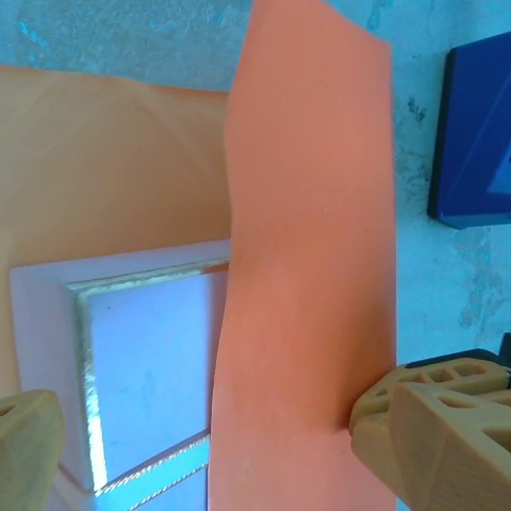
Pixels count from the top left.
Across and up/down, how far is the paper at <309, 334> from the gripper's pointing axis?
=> right: 3.2 centimetres, then down: 2.1 centimetres
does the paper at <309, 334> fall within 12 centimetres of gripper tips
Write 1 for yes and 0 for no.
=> 1
